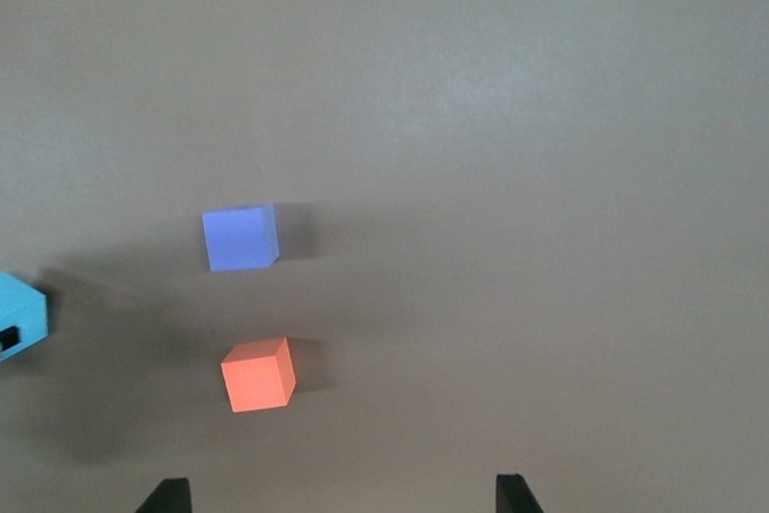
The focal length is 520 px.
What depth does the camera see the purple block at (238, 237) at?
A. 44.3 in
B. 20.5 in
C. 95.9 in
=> B
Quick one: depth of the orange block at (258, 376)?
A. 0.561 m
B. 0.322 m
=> A
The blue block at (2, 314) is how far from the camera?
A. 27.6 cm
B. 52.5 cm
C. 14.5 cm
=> B
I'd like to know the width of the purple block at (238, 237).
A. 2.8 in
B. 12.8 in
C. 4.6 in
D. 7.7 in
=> A
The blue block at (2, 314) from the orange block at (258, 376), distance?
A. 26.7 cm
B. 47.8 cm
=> A
